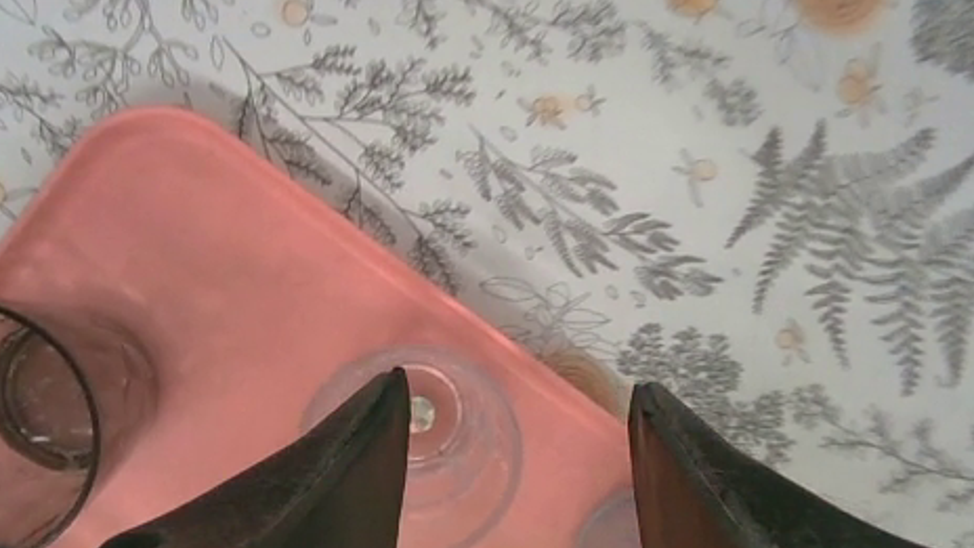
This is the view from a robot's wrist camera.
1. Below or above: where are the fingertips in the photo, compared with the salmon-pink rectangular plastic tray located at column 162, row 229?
Below
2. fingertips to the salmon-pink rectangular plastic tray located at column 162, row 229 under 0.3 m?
Yes
